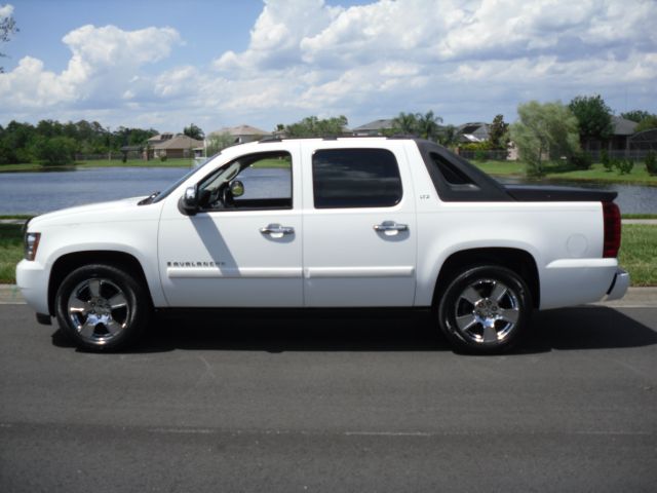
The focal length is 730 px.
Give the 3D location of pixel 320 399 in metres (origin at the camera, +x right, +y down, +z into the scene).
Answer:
(-0.06, 1.13, 5.38)

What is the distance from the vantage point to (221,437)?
465 cm

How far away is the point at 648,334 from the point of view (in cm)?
723

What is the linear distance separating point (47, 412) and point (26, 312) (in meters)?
3.61

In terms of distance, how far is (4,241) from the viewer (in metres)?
13.4

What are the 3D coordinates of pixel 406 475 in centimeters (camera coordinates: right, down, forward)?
(43, 128, 407)

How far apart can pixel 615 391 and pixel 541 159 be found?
70.1m

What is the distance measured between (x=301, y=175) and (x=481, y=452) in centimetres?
297

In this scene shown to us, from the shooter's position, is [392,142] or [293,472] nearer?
[293,472]

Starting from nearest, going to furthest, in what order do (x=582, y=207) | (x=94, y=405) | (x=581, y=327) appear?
(x=94, y=405) → (x=582, y=207) → (x=581, y=327)

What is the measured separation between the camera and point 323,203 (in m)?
6.35

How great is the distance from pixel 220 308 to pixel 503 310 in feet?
8.28

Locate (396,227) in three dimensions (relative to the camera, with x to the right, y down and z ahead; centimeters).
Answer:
(58, -16, 623)

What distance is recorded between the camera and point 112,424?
488 cm

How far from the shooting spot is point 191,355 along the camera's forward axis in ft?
21.6

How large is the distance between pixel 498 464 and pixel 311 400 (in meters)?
1.61

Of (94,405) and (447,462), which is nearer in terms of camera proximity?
(447,462)

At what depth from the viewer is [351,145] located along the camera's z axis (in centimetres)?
649

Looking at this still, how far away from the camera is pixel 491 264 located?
653cm

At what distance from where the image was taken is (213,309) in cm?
654

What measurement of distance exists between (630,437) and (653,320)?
356 cm

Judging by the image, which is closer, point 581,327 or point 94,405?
point 94,405

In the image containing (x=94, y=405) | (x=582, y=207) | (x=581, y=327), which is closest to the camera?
(x=94, y=405)
